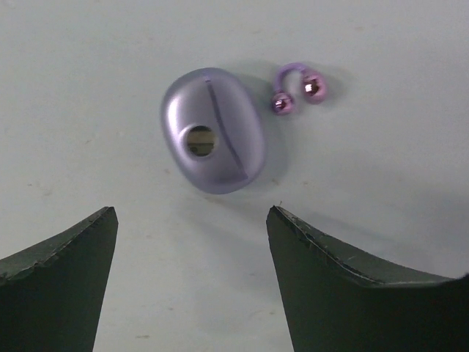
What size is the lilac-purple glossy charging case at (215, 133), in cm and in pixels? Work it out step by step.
Actual span ≈ 6.3 cm
Opposite edges: (185, 74), (242, 187)
Apparent span = √((242 - 185)² + (187 - 74)²) = 127 px
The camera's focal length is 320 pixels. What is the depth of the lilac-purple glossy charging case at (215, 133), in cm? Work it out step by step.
Depth = focal length · actual span / apparent span = 320 · 6.3 / 127 = 15.9 cm
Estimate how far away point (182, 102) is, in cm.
15.1
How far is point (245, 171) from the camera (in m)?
0.16
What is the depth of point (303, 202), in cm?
18.6
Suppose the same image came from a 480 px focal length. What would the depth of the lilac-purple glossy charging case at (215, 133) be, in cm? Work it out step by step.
Depth = focal length · actual span / apparent span = 480 · 6.3 / 127 = 23.8 cm
